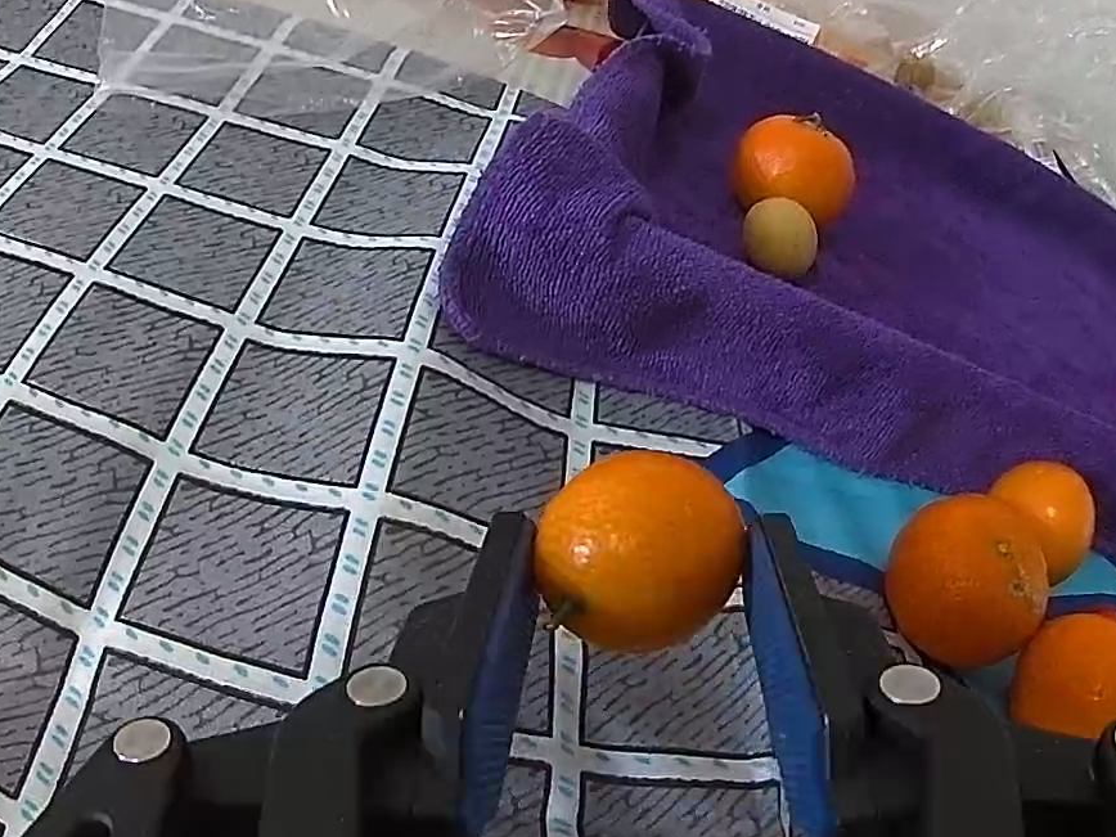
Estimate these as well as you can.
Pushing the orange seen at (640, 541) to the small dull yellow-green fruit seen at (777, 228) moves it, in depth from the camera, farther
Since the plush purple towel seen at (976, 309) won't move, the orange seen at (640, 541) must go to the right in the image to meet it.
As the camera sees it, getting the small dull yellow-green fruit seen at (777, 228) to the plush purple towel seen at (976, 309) takes a move of 8.6 centimeters to the right, 2.2 centimeters down and 4.7 centimeters forward.
The vertical direction in the picture that takes the orange seen at (640, 541) to the plush purple towel seen at (976, 309) is up.
